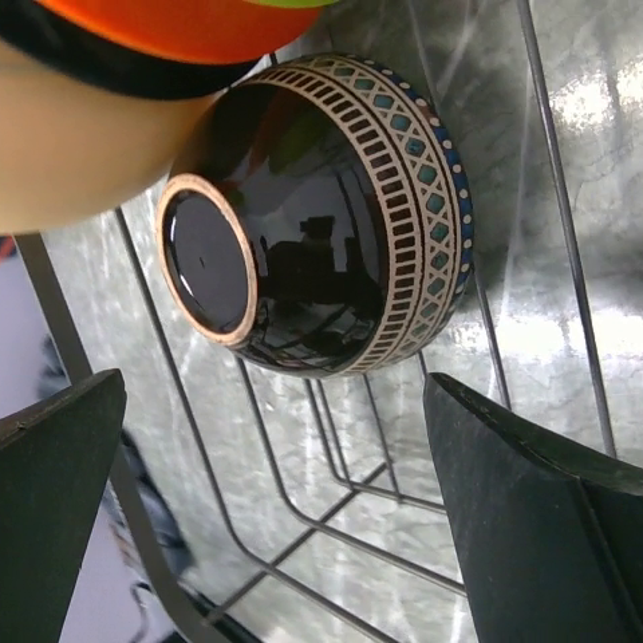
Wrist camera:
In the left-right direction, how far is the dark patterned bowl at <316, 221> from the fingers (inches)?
right: 0.5 in
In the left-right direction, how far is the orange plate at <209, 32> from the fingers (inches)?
left: 0.6 in
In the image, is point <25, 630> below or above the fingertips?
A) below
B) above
A
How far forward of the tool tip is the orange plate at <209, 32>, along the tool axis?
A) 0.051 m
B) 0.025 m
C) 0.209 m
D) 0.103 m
A
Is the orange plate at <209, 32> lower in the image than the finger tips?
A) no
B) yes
A
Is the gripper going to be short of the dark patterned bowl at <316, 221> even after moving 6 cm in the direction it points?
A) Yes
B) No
B
